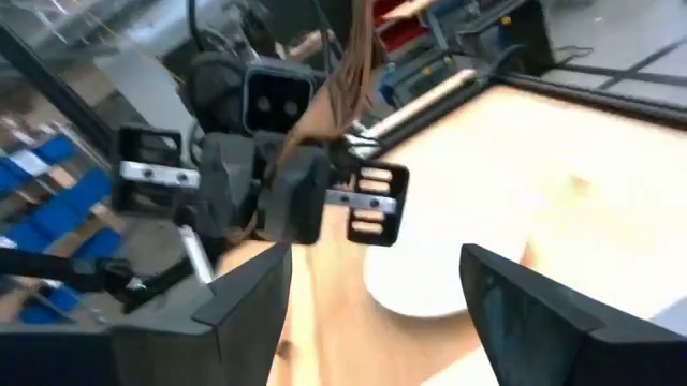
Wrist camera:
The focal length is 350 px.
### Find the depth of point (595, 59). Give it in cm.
Roughly 217.3 centimeters

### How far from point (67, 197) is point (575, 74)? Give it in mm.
Roughly 4766 millimeters

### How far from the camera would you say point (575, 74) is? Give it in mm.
Roughly 2173 millimeters

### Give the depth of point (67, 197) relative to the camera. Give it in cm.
Roughly 367.6 centimeters

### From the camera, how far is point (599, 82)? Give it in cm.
Roughly 198.0 centimeters

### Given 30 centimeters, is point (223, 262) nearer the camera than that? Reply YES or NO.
NO

